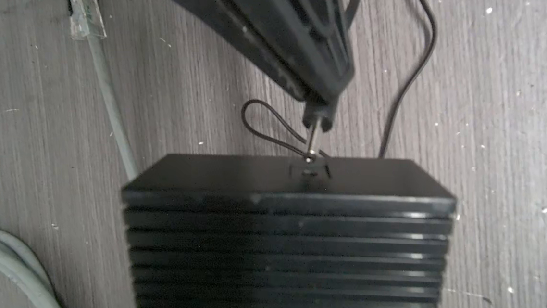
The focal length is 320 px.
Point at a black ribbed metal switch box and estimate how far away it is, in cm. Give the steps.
Location: (289, 255)
Opposite edges: (133, 279), (440, 286)
Size in the image = sqrt((440 - 133)^2 + (286 - 279)^2) = 307 px
Real size: about 6.5 cm
Distance from the camera = focal length * real size / size in the image = 320 * 6.5 / 307 = 6.8 cm
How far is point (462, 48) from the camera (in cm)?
14.5
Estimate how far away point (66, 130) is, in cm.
21.3
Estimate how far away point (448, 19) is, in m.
0.15
